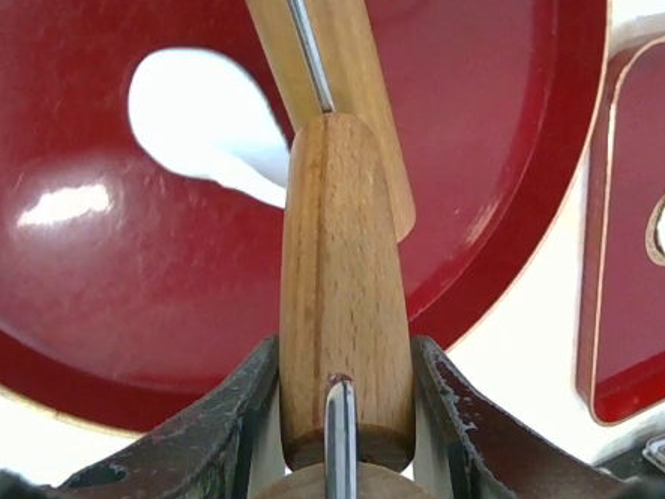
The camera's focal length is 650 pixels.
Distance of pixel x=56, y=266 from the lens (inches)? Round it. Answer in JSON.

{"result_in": 10}

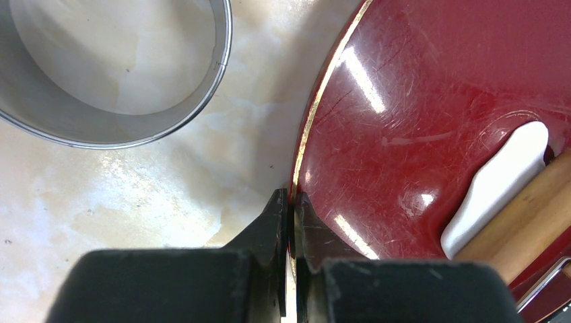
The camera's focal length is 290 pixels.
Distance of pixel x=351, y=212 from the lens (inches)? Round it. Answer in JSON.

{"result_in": 6}

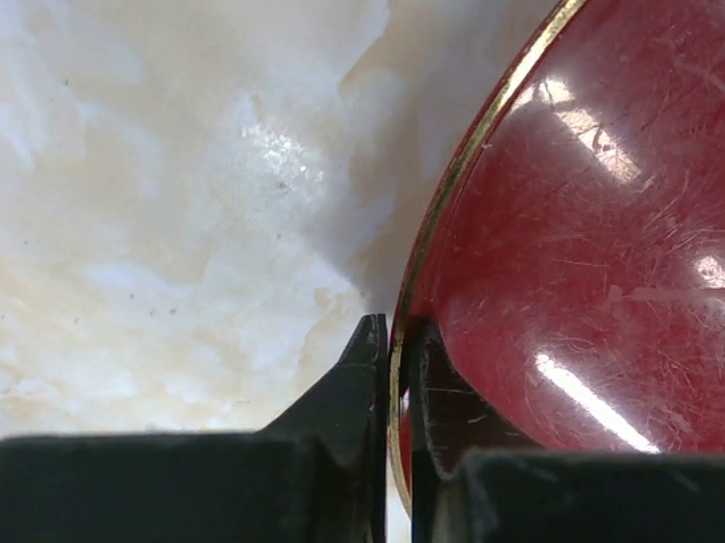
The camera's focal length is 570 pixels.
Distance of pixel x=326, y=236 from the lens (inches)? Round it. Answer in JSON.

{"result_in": 6}

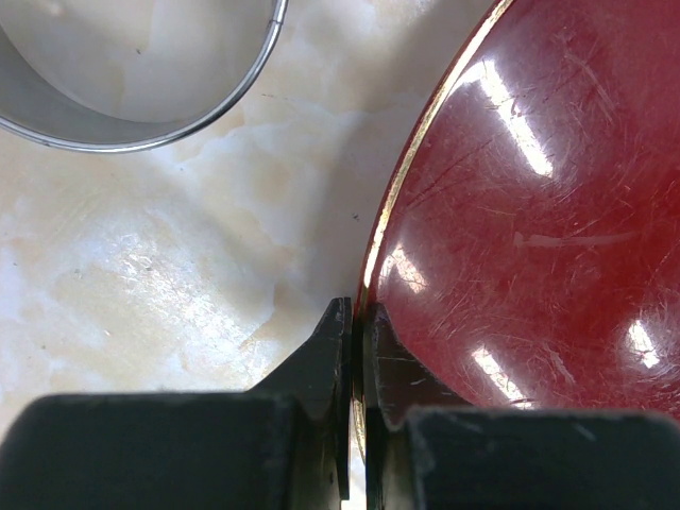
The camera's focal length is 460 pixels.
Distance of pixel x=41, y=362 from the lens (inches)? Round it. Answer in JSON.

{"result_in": 6}

